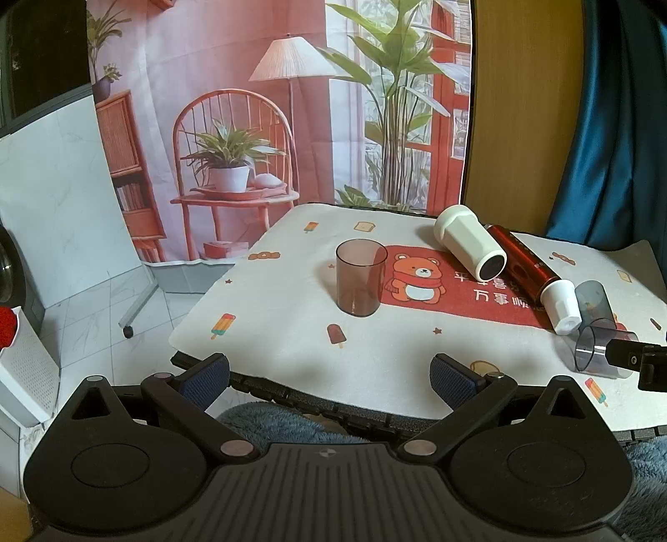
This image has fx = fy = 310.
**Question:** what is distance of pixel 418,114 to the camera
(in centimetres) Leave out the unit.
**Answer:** 72.6

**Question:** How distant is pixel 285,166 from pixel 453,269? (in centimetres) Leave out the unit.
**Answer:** 58.9

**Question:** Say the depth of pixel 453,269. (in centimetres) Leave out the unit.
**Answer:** 52.8

